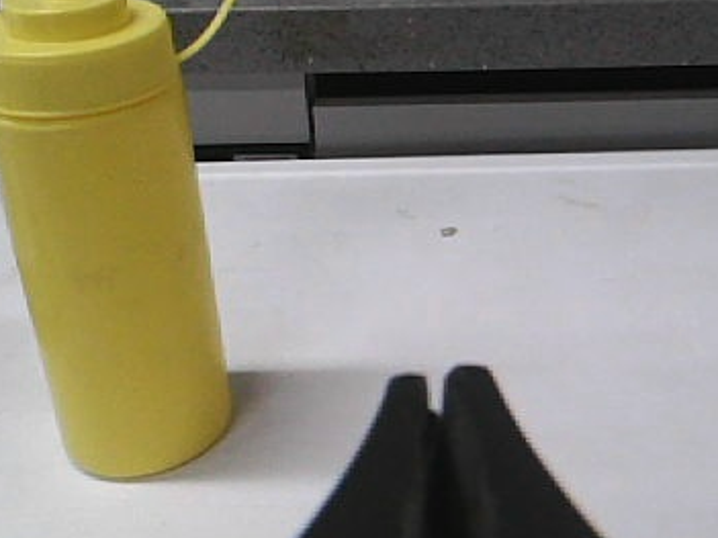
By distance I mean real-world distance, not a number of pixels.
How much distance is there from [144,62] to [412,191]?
0.881ft

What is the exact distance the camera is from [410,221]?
534 mm

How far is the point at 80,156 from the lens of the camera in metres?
0.315

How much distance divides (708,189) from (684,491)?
233mm

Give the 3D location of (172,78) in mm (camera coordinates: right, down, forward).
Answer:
(-60, -62, 329)

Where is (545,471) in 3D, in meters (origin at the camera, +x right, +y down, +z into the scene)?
(0.016, 0.018, 0.089)

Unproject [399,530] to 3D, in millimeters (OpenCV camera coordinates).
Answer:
(3, 21, 82)

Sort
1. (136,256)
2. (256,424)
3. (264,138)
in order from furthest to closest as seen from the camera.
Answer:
(264,138) > (256,424) > (136,256)

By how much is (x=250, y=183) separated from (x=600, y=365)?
0.248 meters

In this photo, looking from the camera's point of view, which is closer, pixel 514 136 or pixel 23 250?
pixel 23 250

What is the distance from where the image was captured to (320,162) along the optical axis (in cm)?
60.2

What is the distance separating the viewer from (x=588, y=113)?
0.588 m

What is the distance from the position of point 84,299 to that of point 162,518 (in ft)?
0.278

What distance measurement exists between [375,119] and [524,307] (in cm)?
18.9

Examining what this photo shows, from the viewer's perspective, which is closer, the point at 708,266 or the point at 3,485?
the point at 3,485

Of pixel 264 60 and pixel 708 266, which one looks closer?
pixel 708 266

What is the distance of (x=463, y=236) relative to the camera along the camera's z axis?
517 mm

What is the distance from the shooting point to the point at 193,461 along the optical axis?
0.394 metres

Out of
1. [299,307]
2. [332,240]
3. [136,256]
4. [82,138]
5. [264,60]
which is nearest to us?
[82,138]

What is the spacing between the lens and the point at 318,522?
0.276 feet

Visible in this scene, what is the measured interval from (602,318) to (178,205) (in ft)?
0.669

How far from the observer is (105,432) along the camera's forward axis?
0.375 meters

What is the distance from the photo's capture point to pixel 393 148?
0.611 meters
